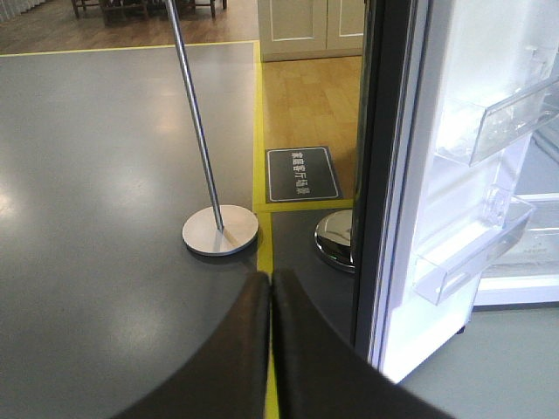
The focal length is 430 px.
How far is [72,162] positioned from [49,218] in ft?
1.682

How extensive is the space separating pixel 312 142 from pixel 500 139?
1762 mm

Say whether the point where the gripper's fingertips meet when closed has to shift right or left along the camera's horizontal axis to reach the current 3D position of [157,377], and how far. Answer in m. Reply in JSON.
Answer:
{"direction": "left", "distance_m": 0.311}

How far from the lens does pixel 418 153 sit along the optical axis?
62.0cm

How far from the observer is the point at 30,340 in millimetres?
1341

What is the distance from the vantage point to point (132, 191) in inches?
80.64

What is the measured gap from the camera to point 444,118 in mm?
693

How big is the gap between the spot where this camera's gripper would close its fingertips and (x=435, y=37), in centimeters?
52.9

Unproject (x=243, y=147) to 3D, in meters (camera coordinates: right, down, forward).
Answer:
(-0.146, -0.241, 2.434)

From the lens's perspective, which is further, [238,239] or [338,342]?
[238,239]

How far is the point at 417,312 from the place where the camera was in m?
0.978

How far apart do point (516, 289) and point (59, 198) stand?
1.871 meters

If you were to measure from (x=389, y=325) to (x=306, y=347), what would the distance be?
2.757 feet

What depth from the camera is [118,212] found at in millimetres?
1898

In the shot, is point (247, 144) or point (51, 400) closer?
point (51, 400)

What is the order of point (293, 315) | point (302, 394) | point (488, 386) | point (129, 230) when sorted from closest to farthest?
point (302, 394) < point (293, 315) < point (488, 386) < point (129, 230)

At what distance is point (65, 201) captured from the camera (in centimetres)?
199.1

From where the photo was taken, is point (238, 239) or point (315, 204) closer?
point (238, 239)

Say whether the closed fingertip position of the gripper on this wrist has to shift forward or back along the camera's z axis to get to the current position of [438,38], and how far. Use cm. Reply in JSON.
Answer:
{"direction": "forward", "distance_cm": 42.9}

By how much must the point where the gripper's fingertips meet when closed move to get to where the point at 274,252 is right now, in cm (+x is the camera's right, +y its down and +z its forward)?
(2.0, 20.5, 150.8)

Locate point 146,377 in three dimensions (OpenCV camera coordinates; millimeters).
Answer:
(-341, 520, 1210)

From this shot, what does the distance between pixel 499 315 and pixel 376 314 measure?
72.8cm

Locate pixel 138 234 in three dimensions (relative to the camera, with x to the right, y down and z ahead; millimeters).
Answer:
(-530, 178, 1757)

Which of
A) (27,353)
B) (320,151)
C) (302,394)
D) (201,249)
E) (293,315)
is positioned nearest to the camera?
(302,394)

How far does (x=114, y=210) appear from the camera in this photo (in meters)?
1.913

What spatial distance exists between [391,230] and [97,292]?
1155 mm

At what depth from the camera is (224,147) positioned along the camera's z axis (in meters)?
2.441
